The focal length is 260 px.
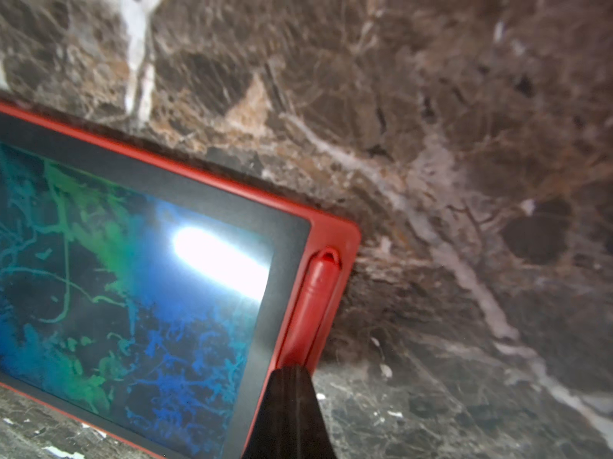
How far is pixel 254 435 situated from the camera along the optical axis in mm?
63

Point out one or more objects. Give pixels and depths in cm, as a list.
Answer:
- thin red-orange plastic stylus (318,301): 8.4 cm

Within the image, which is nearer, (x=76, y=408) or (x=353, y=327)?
(x=353, y=327)

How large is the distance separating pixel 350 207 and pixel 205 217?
4.6cm

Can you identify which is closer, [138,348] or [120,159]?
[120,159]

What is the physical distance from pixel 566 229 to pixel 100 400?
0.194m

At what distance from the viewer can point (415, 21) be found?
0.064m

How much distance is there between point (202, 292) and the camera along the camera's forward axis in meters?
0.091

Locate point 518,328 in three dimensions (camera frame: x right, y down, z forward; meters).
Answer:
(0.064, 0.028, 0.084)

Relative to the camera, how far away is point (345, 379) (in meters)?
0.099

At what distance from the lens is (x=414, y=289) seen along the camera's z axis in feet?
0.278

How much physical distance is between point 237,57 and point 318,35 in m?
0.022

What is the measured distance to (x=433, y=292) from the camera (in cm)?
8.4

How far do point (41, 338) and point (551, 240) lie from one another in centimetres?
20.1

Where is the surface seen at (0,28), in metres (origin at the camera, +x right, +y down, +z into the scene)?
(-0.099, -0.060, 0.076)

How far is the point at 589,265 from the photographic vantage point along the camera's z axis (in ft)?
0.251

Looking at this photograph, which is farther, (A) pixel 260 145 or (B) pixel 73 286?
(B) pixel 73 286

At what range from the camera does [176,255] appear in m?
0.088
